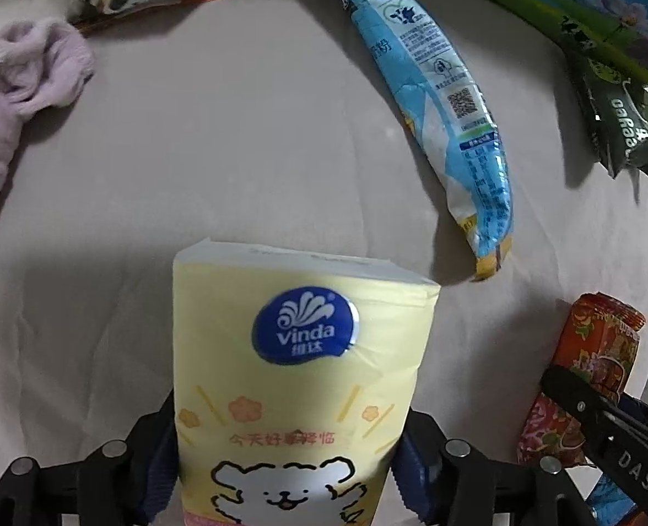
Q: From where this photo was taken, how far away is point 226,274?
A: Roughly 6.7 centimetres.
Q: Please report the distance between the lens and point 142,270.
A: Roughly 12.1 centimetres.
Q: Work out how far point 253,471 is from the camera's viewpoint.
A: Roughly 7.2 centimetres.
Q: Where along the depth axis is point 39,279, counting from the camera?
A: Roughly 11.0 centimetres.
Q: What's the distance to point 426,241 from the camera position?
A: Roughly 14.8 centimetres.
